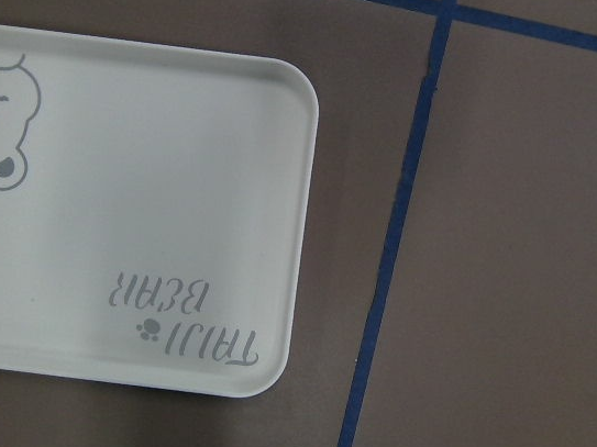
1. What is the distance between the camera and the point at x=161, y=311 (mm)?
~342 mm
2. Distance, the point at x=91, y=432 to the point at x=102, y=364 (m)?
~0.05 m
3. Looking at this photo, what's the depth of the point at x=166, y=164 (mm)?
~337 mm
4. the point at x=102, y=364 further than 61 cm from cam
Nope
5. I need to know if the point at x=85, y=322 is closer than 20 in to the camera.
Yep
